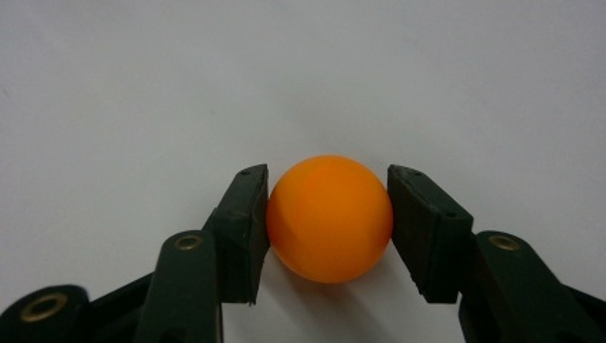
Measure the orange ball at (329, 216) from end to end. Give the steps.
True size ≈ 3.4 cm
Opposite edges: (329, 156), (329, 283)
Size in the image = 283 - 156 = 127 px
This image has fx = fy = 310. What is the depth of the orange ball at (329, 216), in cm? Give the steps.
Distance = focal length * true size / size in the image = 310 * 3.4 / 127 = 8.3 cm
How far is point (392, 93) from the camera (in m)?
0.144
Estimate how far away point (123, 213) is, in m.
0.117
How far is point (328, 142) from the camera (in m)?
0.132
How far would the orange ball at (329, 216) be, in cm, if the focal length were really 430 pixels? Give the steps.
Distance = focal length * true size / size in the image = 430 * 3.4 / 127 = 11.5 cm
